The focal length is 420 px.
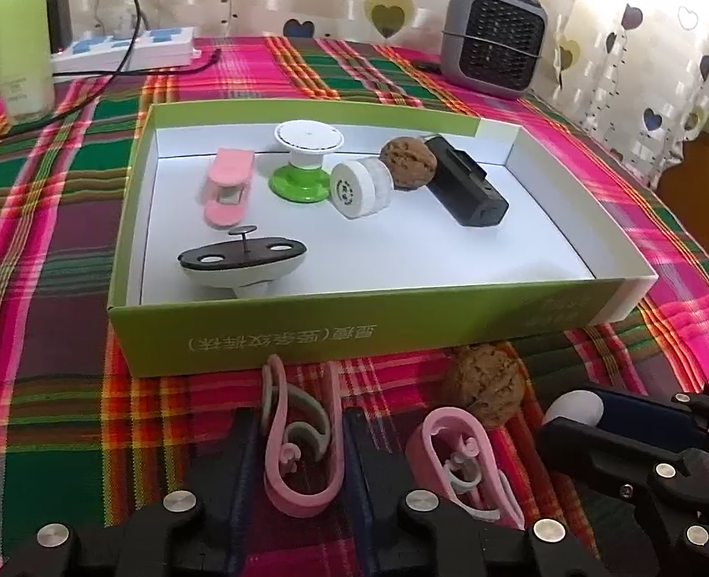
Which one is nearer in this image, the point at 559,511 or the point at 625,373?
the point at 559,511

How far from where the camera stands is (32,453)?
3.79 inches

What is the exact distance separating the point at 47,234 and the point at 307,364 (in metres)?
0.140

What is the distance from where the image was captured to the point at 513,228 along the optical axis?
0.232 meters

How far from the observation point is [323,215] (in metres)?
0.201

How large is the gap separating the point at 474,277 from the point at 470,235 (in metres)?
0.032

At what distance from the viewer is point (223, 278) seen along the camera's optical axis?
5.33 inches

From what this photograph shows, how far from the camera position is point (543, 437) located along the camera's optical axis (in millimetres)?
126

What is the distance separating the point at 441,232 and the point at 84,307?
0.170 m

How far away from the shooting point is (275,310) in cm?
11.6

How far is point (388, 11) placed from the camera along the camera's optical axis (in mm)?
502

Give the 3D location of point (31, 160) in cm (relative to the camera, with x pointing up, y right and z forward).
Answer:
(8.5, -19.8, 19.8)

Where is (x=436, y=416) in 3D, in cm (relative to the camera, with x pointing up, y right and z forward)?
(-3.8, 2.5, 12.0)

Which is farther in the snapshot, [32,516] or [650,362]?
[650,362]

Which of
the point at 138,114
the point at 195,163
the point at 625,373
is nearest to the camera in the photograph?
the point at 625,373

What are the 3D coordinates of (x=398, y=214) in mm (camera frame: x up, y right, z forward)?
(38, 23, 215)

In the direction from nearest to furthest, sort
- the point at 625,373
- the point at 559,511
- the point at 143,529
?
the point at 143,529, the point at 559,511, the point at 625,373

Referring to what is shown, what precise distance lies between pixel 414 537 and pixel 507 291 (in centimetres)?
9.4

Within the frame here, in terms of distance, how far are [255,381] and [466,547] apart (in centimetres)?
9.0

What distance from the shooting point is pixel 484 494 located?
0.111 meters

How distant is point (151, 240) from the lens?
16.6 centimetres

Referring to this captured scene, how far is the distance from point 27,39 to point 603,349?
0.410 metres

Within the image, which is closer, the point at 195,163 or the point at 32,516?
the point at 32,516
